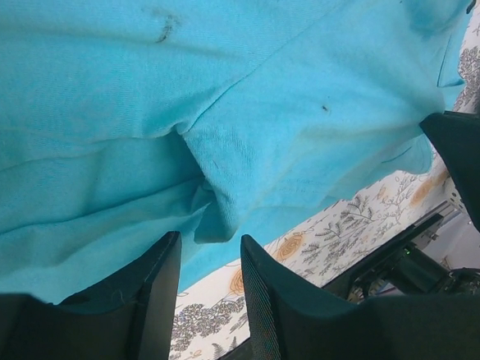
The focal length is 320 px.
end effector to the teal fabric near 117,123 axial: 0.017m
L/R offset to the teal fabric near 117,123: left 0.034m
